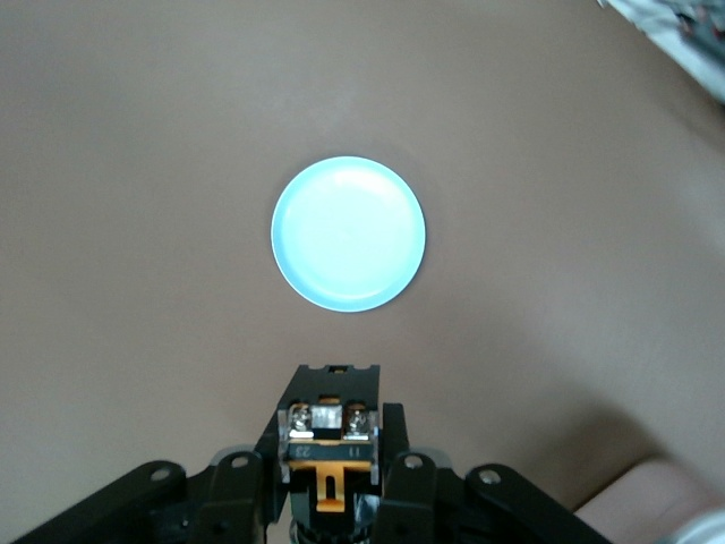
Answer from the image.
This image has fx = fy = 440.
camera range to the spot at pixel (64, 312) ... 592 millimeters.
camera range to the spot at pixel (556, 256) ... 530 millimeters.
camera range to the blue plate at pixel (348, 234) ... 542 millimeters.
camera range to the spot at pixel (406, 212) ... 527 millimeters.
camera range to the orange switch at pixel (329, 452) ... 118 millimeters.
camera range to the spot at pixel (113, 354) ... 595 millimeters.
